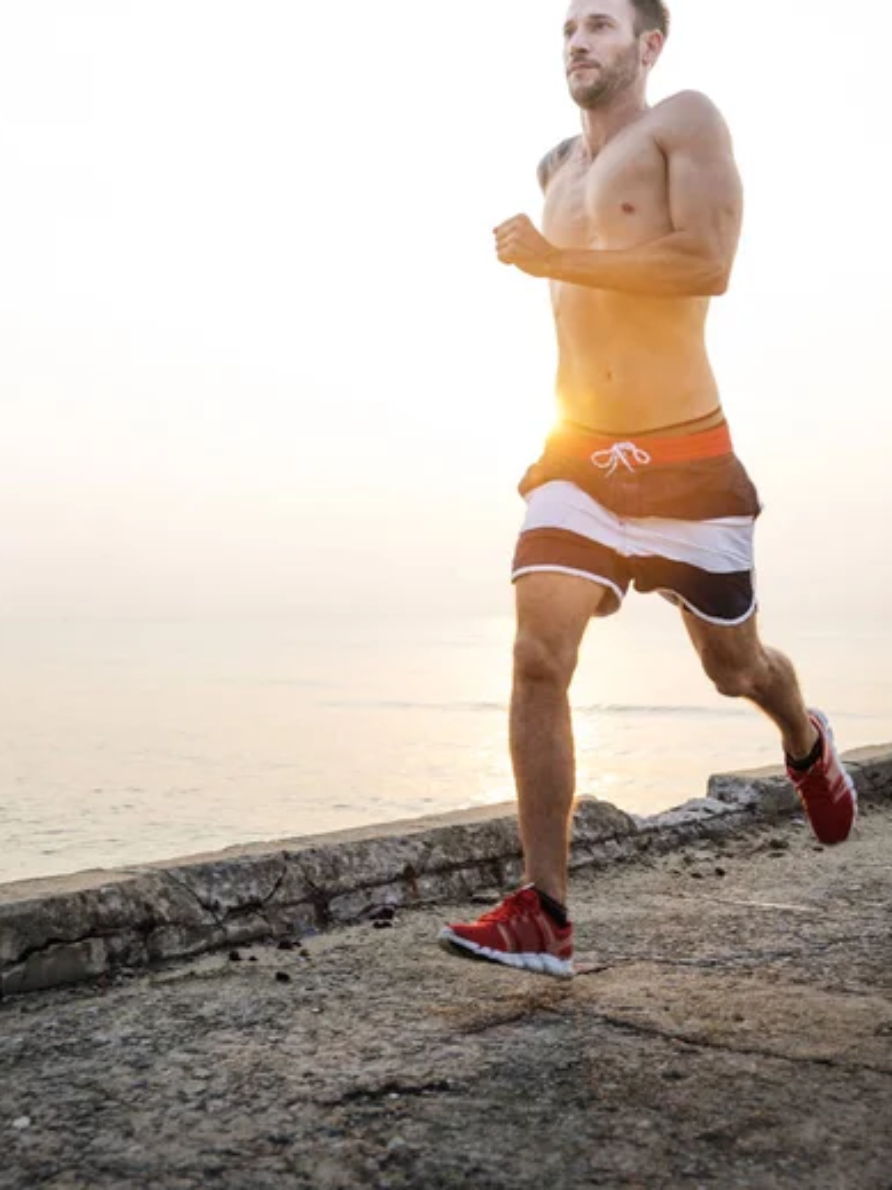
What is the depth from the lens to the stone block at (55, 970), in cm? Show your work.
Edge pixels: (0, 977), (108, 956)
Actual size across the view ≈ 23.2 cm
Size in the image = √((108 − 0)² + (977 − 956)²) = 110 px
Focal length ≈ 1310 px
Depth = focal length × actual size ÷ size in the image = 1310 × 23.2 ÷ 110 = 276.3 cm
